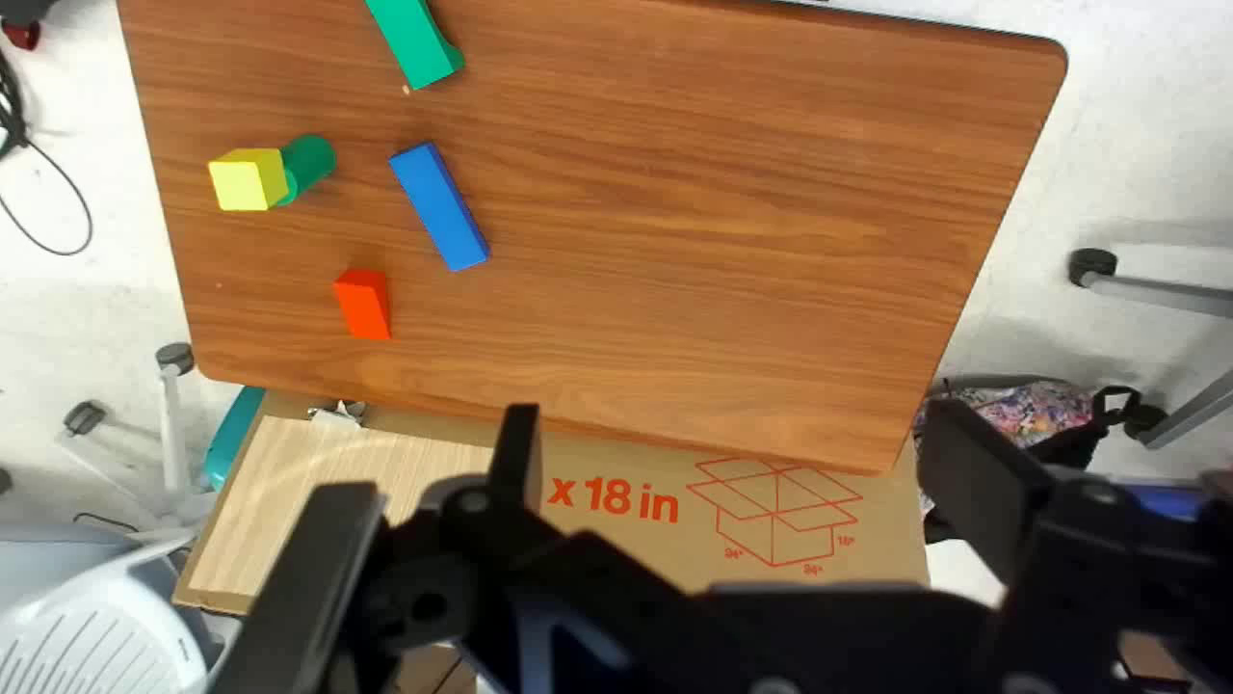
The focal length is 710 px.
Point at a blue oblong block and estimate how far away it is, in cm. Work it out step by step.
Position in the image: (417, 165)
Edge pixels: (409, 149), (470, 265)
Size in pixels = √((470 − 409)² + (265 − 149)²) = 131 px
Real size ≈ 8.9 cm
Depth = focal length × real size ÷ size in pixels = 710 × 8.9 ÷ 131 = 48.2 cm
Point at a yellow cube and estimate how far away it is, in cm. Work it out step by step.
Position in the image: (246, 172)
Edge pixels: (242, 149), (256, 210)
Size in pixels = √((256 − 242)² + (210 − 149)²) = 63 px
Real size ≈ 3.7 cm
Depth = focal length × real size ÷ size in pixels = 710 × 3.7 ÷ 63 = 41.7 cm
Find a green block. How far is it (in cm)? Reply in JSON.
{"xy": [430, 59], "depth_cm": 42.3}
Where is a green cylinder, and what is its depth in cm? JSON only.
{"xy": [310, 160], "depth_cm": 46.8}
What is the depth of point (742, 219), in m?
0.489
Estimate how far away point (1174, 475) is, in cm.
133.9
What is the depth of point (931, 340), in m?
0.522
